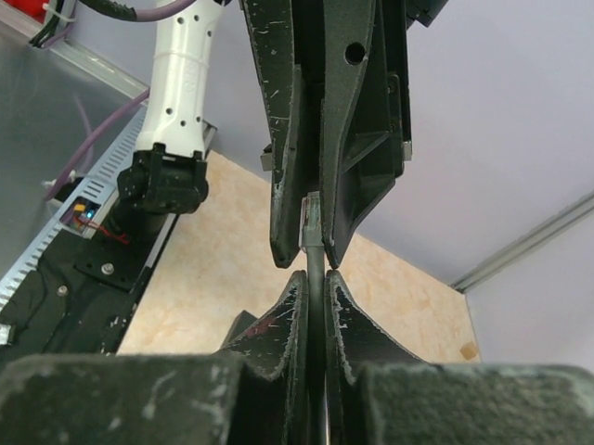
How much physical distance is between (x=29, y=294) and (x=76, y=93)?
356 mm

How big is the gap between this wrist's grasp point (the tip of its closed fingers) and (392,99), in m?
0.090

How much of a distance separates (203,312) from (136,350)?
101 mm

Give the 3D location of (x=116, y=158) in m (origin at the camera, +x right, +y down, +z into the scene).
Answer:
(-0.268, -0.096, 0.622)

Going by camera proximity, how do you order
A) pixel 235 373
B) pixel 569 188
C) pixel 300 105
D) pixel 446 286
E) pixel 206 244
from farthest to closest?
1. pixel 446 286
2. pixel 569 188
3. pixel 206 244
4. pixel 300 105
5. pixel 235 373

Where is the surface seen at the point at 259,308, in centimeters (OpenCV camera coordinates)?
(-5.5, 12.9, 61.0)

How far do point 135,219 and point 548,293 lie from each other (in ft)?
2.682

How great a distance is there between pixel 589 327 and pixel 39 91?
1018 mm

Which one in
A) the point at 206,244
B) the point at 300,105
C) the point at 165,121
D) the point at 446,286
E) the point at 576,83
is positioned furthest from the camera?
the point at 446,286

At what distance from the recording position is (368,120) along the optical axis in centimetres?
17.8

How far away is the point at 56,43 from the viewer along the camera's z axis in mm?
692

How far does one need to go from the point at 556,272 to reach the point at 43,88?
1.008 m

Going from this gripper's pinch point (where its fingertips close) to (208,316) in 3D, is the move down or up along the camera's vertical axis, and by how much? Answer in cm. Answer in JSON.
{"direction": "down", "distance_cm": 10.5}

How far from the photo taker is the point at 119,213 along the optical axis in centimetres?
53.2

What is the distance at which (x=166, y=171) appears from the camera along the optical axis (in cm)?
46.5

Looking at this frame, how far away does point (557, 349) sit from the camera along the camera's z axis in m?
0.751

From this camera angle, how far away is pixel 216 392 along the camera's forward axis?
33 mm

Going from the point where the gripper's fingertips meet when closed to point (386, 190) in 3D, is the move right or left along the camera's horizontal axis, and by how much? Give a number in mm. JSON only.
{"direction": "right", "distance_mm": 33}

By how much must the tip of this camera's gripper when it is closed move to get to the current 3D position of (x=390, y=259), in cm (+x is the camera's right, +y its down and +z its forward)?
(20.3, 6.1, 74.2)

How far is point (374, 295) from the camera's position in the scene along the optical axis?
0.780m

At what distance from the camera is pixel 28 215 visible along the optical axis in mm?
494

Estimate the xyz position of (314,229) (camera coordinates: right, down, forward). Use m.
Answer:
(0.006, 0.002, 0.140)

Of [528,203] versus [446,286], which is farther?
[446,286]

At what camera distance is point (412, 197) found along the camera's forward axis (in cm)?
87.0

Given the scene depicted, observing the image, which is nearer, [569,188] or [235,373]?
[235,373]

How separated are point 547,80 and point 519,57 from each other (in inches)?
2.78

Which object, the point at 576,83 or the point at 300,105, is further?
the point at 576,83
